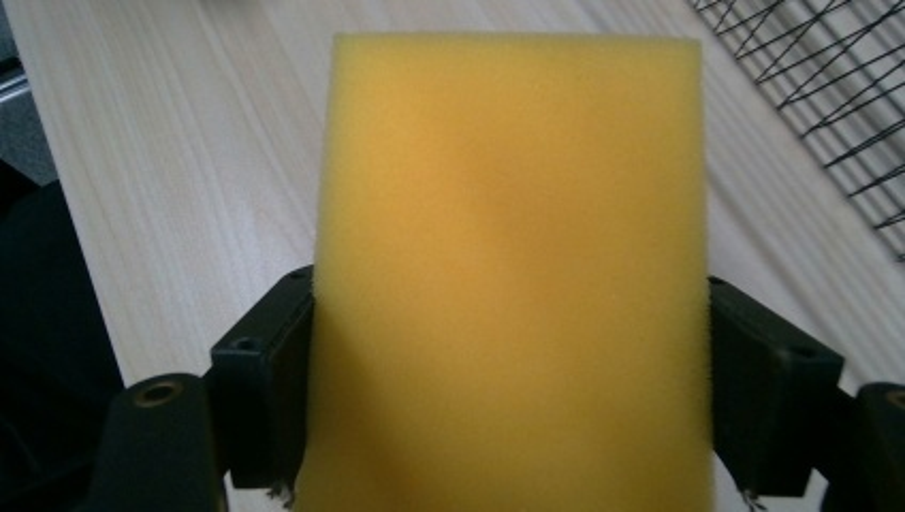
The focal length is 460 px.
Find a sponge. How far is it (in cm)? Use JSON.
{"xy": [513, 278], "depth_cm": 7.7}
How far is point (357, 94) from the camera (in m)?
0.081
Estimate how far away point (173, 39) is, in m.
0.205
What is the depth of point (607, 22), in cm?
18.8
